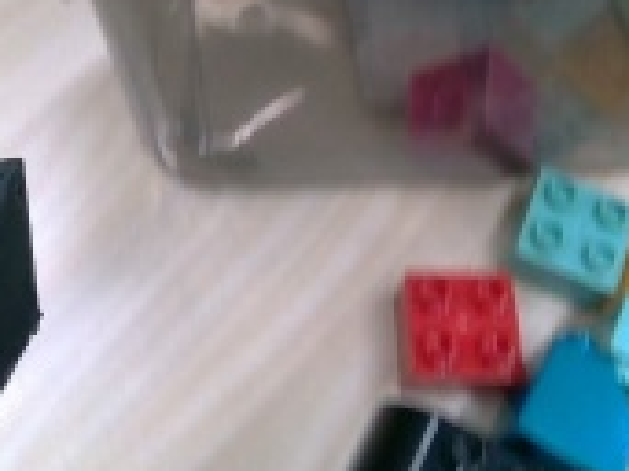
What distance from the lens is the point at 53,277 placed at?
24.7cm

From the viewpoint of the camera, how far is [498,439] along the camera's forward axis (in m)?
0.222

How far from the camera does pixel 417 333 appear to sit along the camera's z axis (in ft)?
0.756

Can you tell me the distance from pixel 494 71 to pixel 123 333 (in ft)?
0.431

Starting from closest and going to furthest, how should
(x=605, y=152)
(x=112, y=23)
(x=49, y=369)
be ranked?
(x=112, y=23)
(x=49, y=369)
(x=605, y=152)

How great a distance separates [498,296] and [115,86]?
149mm

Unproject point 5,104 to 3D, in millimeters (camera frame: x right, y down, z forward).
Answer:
(-108, -46, 271)

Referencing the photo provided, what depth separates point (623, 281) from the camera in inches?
9.49

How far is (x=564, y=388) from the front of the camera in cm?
21.5

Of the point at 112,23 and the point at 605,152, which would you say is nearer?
the point at 112,23

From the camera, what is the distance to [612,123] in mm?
237

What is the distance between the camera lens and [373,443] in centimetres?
22.6

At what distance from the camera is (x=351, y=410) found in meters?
0.238

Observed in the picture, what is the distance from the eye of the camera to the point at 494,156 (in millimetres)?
250

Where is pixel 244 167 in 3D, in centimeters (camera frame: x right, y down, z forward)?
(-2.1, -2.1, 24.2)

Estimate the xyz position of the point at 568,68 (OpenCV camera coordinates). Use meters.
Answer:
(0.064, -0.042, 0.202)

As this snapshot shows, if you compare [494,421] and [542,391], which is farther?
[494,421]

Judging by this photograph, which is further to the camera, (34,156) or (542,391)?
(34,156)

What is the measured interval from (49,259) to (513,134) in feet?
0.483

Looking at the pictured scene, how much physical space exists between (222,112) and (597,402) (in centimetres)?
12.3

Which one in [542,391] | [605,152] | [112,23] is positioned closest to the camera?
[112,23]

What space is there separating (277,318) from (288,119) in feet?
0.216

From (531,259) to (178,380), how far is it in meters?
0.111
